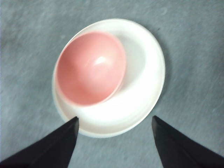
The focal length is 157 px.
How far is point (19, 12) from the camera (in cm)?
39.6
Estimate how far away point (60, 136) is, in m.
0.091
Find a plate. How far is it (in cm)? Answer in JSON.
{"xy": [143, 77], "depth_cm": 26.7}
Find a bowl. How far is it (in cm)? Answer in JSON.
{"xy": [91, 68], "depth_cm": 30.4}
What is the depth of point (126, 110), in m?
0.264
